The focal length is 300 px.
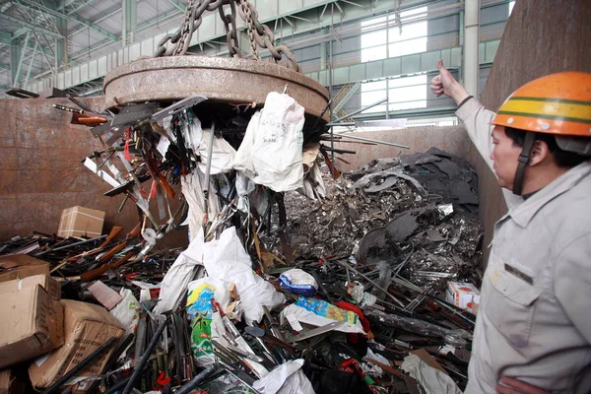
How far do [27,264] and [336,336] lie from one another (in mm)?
3471

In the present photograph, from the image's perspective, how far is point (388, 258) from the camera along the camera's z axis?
4594mm

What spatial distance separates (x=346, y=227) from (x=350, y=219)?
209 millimetres

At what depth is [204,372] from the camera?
1885mm

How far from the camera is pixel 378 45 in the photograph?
569 inches

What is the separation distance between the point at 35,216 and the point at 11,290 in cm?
369

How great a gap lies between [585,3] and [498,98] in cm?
216

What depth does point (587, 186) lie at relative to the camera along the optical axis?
827mm

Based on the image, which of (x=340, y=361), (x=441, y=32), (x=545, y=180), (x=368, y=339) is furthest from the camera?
(x=441, y=32)

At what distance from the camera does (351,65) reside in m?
14.8

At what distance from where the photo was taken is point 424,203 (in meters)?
5.70

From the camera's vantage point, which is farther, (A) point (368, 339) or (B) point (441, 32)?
(B) point (441, 32)

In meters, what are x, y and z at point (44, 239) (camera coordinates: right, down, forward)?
(-3.85, 0.66, 4.64)

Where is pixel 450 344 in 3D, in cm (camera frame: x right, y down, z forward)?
(140, 133, 273)

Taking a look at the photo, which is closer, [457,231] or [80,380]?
[80,380]

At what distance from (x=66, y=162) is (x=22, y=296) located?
3951 millimetres

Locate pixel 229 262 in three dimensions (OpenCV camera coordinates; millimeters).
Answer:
(-556, 548, 2523)

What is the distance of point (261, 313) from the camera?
2.44 m

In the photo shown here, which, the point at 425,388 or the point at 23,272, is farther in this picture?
the point at 23,272

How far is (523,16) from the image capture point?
2.76 metres

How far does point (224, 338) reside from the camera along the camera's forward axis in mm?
2131

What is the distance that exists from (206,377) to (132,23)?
16840 mm

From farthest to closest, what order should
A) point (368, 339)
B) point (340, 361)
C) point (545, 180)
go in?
point (368, 339) → point (340, 361) → point (545, 180)
